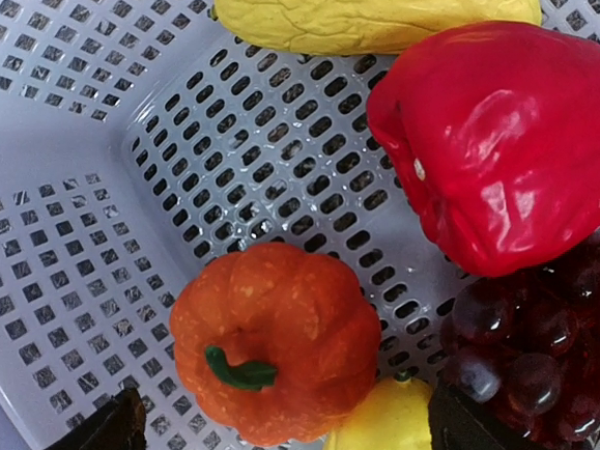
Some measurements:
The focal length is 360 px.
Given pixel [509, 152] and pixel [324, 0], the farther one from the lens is pixel [324, 0].
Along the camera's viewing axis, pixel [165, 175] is 6 inches out.
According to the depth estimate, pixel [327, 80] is 6 inches from the camera.
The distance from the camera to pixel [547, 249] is 3 inches.
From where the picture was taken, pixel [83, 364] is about 4 inches away.
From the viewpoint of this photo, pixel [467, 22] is 4 inches away.
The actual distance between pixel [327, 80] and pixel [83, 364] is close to 6 inches.
